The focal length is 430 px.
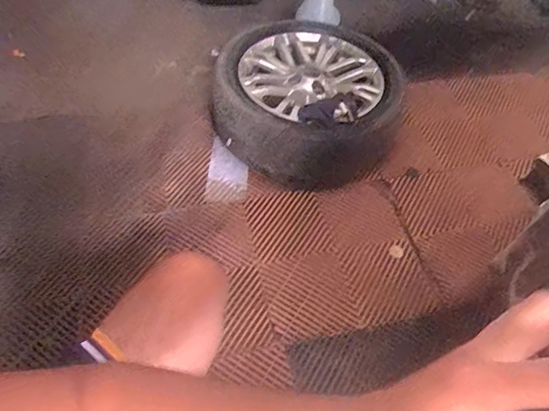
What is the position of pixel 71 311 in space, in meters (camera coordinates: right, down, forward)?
(-0.448, 0.234, 0.947)

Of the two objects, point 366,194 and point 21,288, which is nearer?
point 21,288

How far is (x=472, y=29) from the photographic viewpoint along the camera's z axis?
1.899 metres

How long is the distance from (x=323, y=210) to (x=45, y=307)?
2.296ft

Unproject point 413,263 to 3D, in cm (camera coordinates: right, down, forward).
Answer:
(35.0, 14.5, 107.8)

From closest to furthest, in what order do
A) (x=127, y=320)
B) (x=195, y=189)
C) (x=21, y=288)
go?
(x=127, y=320), (x=21, y=288), (x=195, y=189)

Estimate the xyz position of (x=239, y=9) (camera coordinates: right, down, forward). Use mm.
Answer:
(-144, -817, 1780)

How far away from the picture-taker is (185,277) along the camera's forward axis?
1.992 feet

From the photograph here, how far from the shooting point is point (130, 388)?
318 mm

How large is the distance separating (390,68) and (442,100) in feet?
1.048

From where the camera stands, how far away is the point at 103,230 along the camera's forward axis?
106.4 centimetres

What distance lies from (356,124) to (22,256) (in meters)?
0.869

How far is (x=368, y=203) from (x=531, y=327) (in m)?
0.975

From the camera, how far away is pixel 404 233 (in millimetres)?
1139

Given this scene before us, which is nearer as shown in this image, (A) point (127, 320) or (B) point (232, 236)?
(A) point (127, 320)

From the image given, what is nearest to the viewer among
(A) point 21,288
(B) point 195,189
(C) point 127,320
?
(C) point 127,320

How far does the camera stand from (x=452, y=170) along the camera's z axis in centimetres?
128.4

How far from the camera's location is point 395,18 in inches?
77.48

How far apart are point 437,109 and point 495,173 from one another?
0.298m

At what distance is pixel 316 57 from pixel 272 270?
2.212 feet

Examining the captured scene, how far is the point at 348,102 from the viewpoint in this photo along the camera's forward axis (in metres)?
1.090

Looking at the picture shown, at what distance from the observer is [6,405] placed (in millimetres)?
279

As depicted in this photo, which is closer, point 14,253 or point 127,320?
point 127,320
